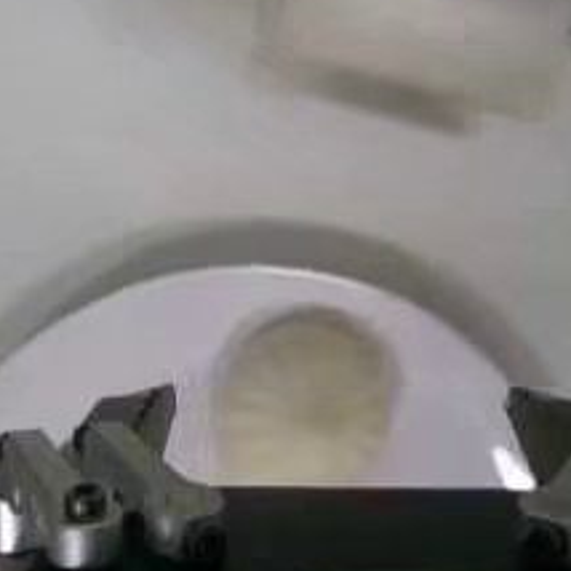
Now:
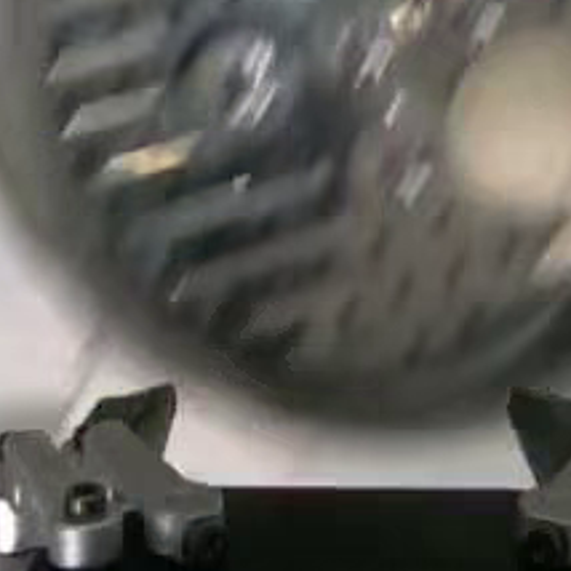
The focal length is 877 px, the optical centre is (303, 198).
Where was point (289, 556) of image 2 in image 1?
on the gripper
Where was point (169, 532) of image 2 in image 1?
on the gripper
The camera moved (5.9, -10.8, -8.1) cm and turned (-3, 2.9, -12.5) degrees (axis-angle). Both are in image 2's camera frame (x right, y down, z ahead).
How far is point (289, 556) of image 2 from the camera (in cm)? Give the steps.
In image 1: it moves with the camera, so can't triangulate
Depth by eye ≈ 14.8 cm
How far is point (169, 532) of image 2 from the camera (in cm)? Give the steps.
In image 1: it moves with the camera, so can't triangulate
Depth by eye ≈ 14.7 cm
